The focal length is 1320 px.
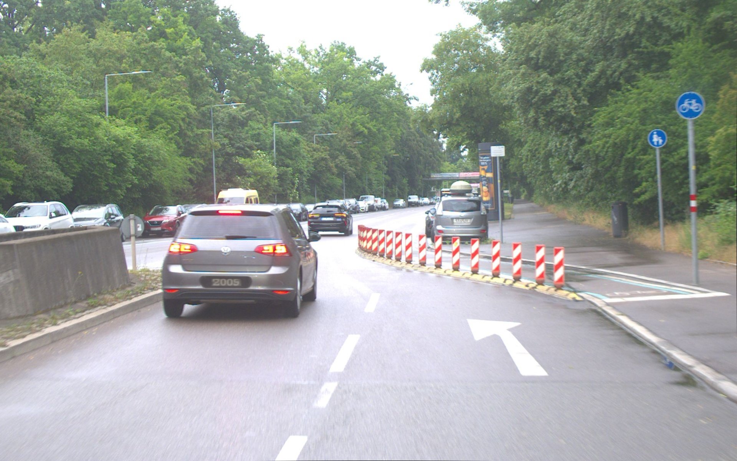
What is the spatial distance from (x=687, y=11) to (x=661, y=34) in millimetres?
1952

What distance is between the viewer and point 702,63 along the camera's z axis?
31048 mm

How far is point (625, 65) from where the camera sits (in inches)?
1382

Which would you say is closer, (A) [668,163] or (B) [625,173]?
(A) [668,163]

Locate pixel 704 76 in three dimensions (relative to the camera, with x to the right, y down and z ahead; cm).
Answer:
(800, -352, 3110)

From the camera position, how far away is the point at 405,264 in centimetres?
2892

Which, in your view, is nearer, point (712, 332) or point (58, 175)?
point (712, 332)

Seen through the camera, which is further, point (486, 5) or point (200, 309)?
point (486, 5)

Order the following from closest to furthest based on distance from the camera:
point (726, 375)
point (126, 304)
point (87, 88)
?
point (726, 375) < point (126, 304) < point (87, 88)

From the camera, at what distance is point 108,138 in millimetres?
60615

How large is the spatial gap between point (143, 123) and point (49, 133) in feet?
42.7

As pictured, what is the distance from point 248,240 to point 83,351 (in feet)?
8.78

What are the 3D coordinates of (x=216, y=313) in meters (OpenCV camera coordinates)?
(-1.76, 1.02, 15.42)

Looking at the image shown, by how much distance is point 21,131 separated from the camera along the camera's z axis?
2233 inches

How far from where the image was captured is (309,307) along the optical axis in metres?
18.5

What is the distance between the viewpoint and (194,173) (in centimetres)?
7521

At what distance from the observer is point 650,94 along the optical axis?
3164 centimetres

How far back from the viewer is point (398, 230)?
2990 cm

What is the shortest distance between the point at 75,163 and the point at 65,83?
687 cm

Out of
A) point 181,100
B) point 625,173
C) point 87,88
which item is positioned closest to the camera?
point 625,173

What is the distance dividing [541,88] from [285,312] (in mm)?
20880

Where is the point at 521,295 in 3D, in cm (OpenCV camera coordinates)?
(248, 111, 2104)

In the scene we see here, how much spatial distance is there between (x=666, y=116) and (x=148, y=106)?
5077 centimetres
